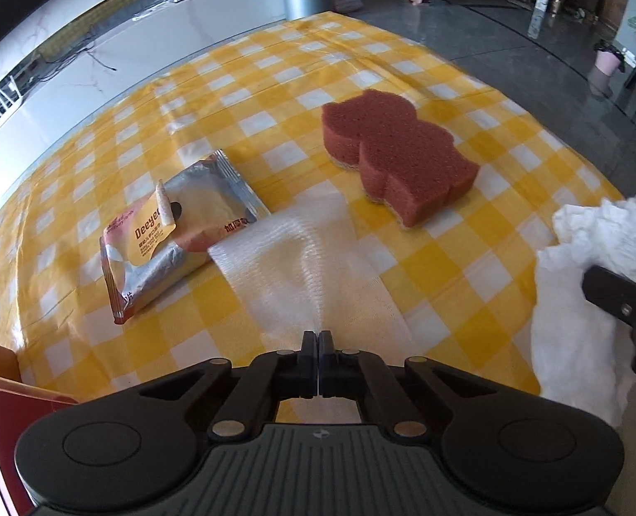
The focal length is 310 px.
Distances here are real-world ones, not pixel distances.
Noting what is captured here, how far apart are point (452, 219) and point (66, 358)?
29.7 centimetres

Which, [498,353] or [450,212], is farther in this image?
[450,212]

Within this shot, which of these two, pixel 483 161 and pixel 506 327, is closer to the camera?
pixel 506 327

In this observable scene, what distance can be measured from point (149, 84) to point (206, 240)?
11.79 inches

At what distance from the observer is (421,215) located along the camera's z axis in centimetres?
18.0

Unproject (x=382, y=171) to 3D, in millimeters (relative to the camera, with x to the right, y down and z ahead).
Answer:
(38, -52, 176)

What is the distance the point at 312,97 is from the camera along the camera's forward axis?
0.260 metres

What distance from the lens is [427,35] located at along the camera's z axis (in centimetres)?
107.8

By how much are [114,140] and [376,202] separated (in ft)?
0.932

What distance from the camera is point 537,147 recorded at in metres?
0.220

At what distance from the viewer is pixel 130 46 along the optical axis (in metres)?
0.924

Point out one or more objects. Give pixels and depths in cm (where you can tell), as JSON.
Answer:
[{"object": "white mesh cloth", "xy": [315, 262]}, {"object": "yellow checked tabletop", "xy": [485, 221], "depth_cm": 19.1}, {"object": "wipes packet", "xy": [174, 233], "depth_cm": 17.5}]

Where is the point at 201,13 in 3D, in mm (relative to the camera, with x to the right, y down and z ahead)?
(-527, -1109, 998)

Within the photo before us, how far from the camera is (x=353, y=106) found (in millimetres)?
208

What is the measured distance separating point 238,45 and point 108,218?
0.945ft

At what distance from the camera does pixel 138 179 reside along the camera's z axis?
9.20 inches

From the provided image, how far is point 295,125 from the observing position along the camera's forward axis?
0.245m

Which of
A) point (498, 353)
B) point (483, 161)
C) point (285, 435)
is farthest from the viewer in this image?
point (483, 161)
